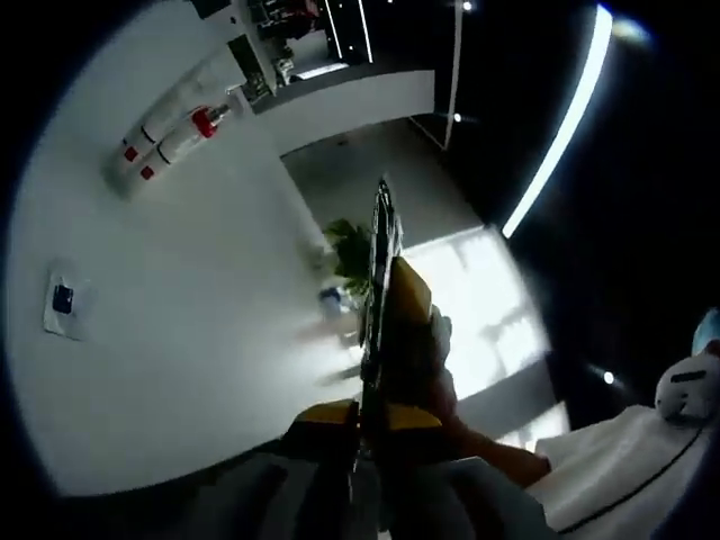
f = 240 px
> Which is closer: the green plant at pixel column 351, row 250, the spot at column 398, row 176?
The green plant at pixel column 351, row 250.
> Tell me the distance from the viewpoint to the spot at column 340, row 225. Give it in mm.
1139 mm or so.
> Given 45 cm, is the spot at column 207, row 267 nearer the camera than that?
yes
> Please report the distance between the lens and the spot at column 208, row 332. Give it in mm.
Roughly 271 mm.
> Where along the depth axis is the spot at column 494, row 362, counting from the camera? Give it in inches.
Around 88.2 in.
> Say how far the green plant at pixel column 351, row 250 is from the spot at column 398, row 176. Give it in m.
About 2.282 m, straight-line.
